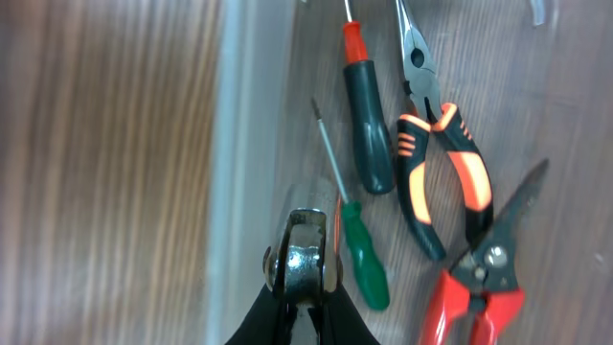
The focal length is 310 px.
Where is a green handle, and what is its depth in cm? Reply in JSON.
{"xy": [369, 271], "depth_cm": 19.9}
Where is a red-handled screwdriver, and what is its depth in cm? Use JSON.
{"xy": [371, 134], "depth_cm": 17.8}
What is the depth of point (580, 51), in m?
0.193
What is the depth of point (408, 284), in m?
0.211
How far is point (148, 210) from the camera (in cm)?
20.3
